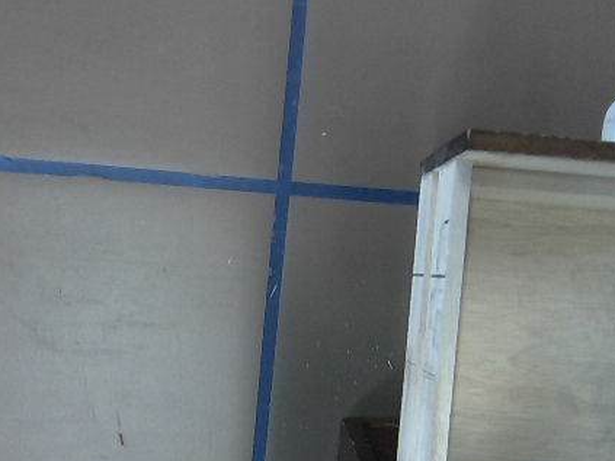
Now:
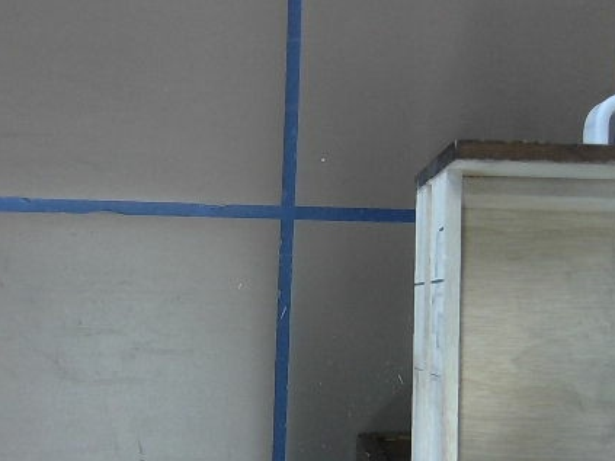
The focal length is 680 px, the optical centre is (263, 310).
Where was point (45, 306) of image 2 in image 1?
[25, 271]
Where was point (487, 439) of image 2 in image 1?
[477, 438]
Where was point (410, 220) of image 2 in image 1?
[411, 204]
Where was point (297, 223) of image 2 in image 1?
[293, 199]
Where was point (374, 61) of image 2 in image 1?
[384, 31]
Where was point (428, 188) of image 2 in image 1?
[434, 175]
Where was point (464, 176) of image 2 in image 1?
[474, 167]
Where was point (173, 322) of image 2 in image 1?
[158, 294]
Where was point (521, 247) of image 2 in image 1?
[526, 243]
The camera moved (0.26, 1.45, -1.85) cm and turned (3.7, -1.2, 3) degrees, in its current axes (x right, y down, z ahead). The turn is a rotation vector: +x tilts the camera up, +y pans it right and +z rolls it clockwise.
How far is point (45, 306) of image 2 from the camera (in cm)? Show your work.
In image 1: (25, 271)
Lens distortion: small
With the camera's turn undone = (25, 271) rotated by (-3.7, 1.2, -3) degrees = (41, 327)
Disparity in y = 327 - 306 = 21 px
Pixels from centre = 327 - 310 = 17 px
Depth = (focal length × move down - pixels from centre × move ahead) / disparity = (680 × 1.45 - 17 × (-1.85)) / 21 = (986 - (-31.45)) / 21 = 1017.45 / 21 = 48.5 cm
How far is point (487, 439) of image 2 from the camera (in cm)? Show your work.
In image 1: (477, 438)
Lens distortion: small
With the camera's turn undone = (477, 438) rotated by (-3.7, 1.2, -3) degrees = (504, 473)
Disparity in y = 473 - 439 = 34 px
Pixels from centre = 473 - 310 = 163 px
Depth = (focal length × move down - pixels from centre × move ahead) / disparity = (680 × 1.45 - 163 × (-1.85)) / 34 = (986 - (-301.55)) / 34 = 1287.55 / 34 = 37.9 cm
